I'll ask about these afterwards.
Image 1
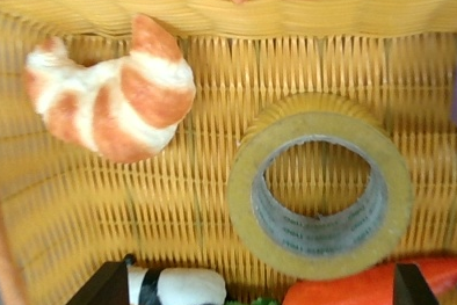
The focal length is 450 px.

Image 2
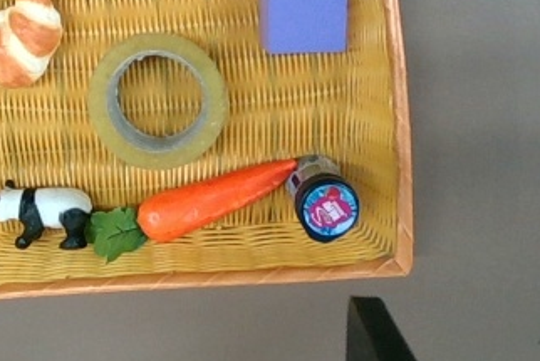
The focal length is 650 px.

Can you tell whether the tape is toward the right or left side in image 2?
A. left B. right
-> A
